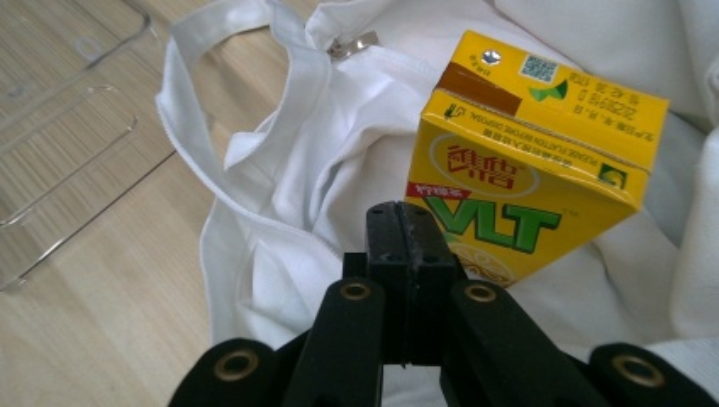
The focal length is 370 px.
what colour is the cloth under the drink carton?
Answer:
white
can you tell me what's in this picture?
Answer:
a black gripper is reaching towards a yellow vlt drink carton lying on crumpled white fabric, with a clear plastic item on a wood-look surface to the left.
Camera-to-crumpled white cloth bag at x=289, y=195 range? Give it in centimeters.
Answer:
18.7 centimeters.
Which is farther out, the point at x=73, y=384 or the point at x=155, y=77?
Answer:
The point at x=155, y=77.
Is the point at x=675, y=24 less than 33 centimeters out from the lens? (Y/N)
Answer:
Y.
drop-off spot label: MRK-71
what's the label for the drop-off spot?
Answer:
MRK-71
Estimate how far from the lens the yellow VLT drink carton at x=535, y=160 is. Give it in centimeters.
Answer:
10.3 centimeters.
